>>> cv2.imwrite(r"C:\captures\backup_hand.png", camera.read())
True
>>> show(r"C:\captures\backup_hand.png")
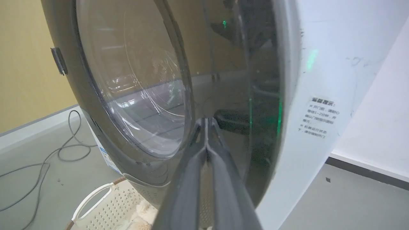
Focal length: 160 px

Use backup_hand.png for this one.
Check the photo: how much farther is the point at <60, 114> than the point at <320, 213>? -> 15.2 in.
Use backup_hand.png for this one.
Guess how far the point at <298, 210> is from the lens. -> 21.8 in.
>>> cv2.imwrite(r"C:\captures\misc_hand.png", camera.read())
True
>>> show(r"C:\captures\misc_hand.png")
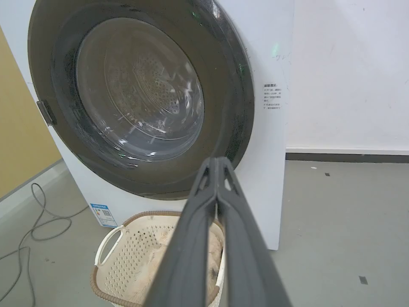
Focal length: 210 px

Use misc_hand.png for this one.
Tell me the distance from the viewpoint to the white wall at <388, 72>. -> 27.7 in.
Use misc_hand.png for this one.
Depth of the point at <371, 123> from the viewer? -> 31.9 in.
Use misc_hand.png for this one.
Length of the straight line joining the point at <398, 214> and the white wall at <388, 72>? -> 19.6 in.
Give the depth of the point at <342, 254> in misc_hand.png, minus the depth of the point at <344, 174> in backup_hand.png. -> -4.7 in.
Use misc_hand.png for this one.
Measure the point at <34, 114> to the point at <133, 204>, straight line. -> 32.3 in.
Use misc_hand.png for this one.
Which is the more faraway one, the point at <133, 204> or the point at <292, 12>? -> The point at <133, 204>.
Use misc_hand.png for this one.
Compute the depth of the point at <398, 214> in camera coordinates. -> 25.7 in.
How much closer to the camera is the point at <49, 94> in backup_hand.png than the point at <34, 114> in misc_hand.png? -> 7.5 in.
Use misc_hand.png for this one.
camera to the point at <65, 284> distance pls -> 24.8 in.
